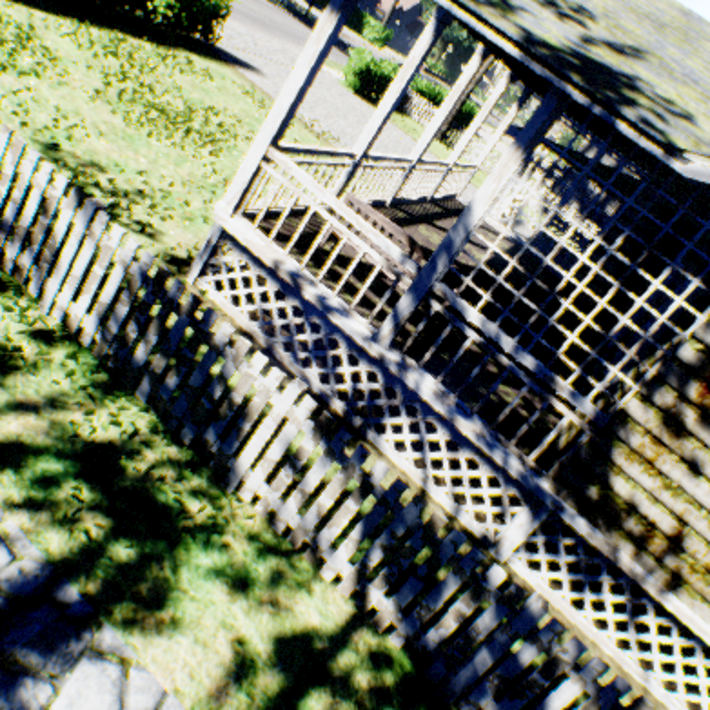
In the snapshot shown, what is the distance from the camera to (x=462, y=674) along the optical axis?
4.95 meters

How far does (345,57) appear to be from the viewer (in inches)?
1440

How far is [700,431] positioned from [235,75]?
16279mm

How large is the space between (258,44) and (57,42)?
13081 mm

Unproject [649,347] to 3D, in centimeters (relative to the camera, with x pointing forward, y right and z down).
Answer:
(638, 339, -9)

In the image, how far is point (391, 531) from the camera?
4.88 m

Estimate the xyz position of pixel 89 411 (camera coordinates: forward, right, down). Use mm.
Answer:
(5361, -2221, 429)

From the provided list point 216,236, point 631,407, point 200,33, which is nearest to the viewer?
point 631,407

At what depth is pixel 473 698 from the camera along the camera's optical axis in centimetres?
497

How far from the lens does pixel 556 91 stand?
5.07m

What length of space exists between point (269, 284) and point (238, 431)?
8.07 feet

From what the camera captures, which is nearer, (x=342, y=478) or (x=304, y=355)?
(x=342, y=478)

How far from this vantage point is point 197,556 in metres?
4.94

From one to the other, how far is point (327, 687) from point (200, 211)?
6923mm

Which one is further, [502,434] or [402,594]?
[502,434]

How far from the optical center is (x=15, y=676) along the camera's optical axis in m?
3.83

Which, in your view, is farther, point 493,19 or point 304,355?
point 304,355

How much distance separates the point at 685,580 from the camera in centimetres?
588

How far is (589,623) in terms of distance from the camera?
6595mm

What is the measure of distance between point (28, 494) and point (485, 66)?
2933 cm

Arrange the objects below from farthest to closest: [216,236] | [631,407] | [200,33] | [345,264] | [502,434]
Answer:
[200,33]
[345,264]
[216,236]
[502,434]
[631,407]

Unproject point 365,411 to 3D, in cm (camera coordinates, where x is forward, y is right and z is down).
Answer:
(757, 18, 67)

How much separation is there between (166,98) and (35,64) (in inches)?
108
